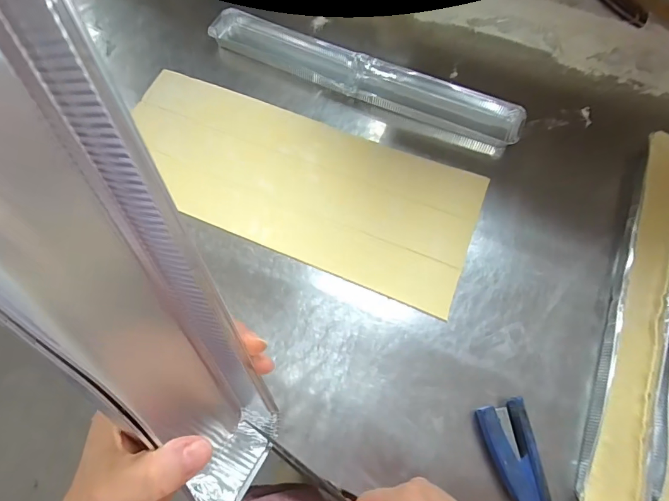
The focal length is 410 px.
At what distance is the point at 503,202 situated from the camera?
65.3 centimetres

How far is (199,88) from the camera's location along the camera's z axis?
70.0 centimetres

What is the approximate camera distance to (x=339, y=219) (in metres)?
0.634

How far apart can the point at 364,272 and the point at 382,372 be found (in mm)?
141

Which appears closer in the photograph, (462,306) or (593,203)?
(462,306)

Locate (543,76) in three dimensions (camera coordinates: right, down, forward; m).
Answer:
(0.366, -0.305, 0.721)

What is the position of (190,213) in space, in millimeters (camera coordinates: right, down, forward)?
(-209, -54, 586)

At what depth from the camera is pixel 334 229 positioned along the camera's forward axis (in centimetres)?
62.6

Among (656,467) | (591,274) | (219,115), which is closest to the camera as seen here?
(656,467)

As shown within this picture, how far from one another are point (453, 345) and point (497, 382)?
0.071 meters

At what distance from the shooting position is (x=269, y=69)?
74.1 cm

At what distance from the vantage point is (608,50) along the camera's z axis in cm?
70.9

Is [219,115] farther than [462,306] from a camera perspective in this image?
Yes

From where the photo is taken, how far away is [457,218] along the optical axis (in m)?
0.629

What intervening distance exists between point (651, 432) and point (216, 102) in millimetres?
772

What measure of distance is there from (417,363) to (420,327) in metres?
0.048

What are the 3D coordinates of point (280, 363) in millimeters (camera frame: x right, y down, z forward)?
(-72, 150, 541)

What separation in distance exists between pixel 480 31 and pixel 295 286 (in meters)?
0.591

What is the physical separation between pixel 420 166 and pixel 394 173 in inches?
1.77

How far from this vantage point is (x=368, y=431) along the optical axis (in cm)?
51.7

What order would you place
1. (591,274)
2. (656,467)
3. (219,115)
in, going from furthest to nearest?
(219,115), (591,274), (656,467)

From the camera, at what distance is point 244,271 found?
1.930ft
